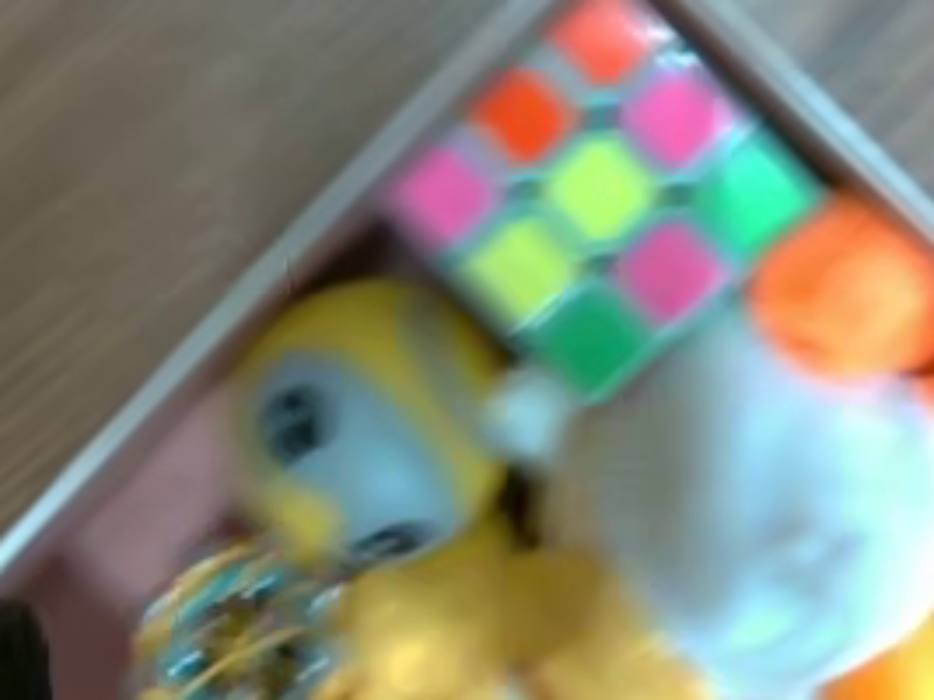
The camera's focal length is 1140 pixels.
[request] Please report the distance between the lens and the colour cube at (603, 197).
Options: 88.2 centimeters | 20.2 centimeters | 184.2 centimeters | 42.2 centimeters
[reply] 20.2 centimeters
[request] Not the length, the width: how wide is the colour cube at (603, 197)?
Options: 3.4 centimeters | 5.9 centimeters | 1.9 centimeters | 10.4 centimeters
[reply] 5.9 centimeters
